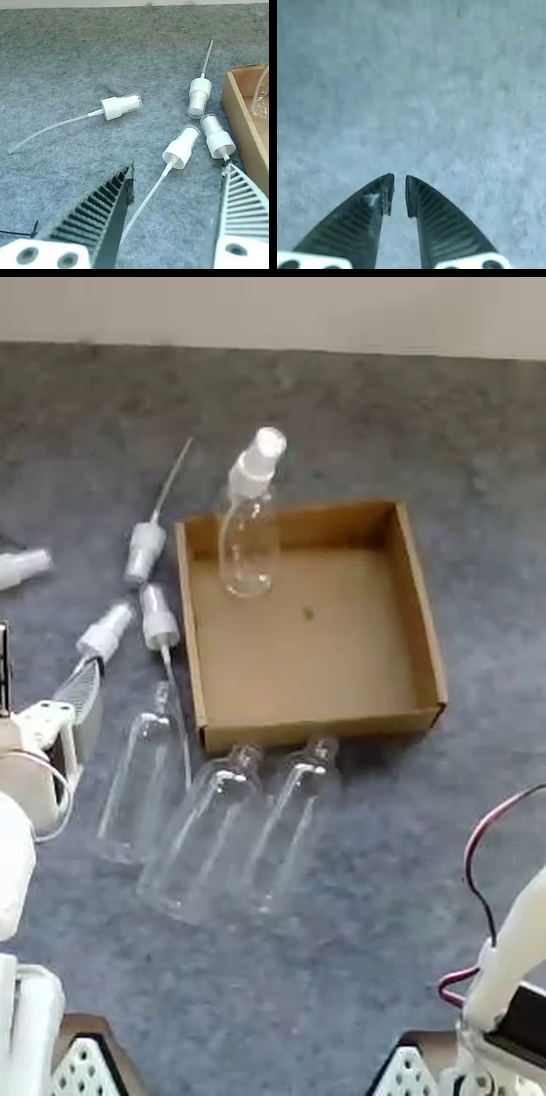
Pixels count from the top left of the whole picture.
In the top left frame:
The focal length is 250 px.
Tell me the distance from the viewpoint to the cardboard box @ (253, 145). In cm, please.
20 centimetres
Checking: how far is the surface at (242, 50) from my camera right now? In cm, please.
32 centimetres
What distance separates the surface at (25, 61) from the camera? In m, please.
0.35 metres
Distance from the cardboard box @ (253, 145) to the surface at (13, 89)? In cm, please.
28 centimetres
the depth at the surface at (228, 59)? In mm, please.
315 millimetres
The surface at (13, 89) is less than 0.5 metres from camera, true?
yes
